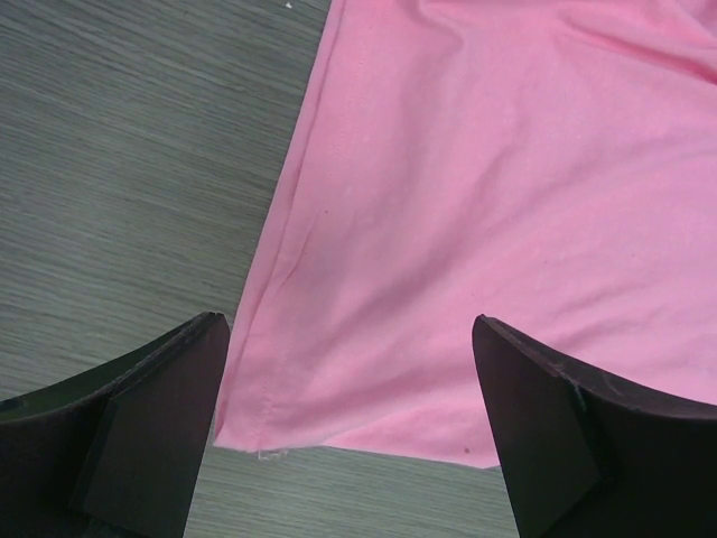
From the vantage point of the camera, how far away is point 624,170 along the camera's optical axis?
0.825ft

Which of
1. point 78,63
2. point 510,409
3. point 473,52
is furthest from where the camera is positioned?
point 473,52

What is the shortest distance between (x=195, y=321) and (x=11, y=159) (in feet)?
0.483

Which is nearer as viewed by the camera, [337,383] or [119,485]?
[119,485]

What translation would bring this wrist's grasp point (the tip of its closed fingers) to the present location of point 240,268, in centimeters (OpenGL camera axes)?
(-5.7, 2.0, -7.2)

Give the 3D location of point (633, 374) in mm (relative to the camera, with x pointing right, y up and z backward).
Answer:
(164, -62, -261)

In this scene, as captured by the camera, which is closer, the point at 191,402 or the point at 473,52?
the point at 191,402

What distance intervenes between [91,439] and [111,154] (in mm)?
175

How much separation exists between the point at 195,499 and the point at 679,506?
22.8 centimetres

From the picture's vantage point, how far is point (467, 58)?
232 mm

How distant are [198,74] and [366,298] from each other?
138 mm

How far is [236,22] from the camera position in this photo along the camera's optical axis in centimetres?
21.2

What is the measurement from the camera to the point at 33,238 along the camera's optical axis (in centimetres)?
20.5

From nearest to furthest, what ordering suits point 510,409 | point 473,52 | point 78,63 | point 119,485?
1. point 119,485
2. point 510,409
3. point 78,63
4. point 473,52

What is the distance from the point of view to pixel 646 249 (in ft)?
0.845

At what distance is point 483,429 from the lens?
0.248 meters

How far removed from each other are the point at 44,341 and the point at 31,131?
9.8 centimetres

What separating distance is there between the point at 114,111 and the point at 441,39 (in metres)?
0.167

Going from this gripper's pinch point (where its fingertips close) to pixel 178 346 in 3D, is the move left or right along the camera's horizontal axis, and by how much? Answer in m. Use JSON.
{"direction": "left", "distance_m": 0.042}

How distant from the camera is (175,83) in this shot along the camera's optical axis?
0.210m

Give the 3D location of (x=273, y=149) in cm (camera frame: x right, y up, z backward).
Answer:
(-4.3, 6.1, -22.0)

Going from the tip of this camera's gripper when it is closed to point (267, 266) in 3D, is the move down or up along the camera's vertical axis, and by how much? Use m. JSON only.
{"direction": "up", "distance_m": 0.021}

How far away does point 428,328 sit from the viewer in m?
0.238

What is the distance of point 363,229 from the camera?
0.229 m

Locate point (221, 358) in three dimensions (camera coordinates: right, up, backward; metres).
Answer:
(-0.045, -0.028, -0.143)

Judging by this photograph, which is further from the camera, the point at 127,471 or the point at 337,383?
the point at 337,383

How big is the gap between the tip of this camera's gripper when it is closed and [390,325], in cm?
8.8
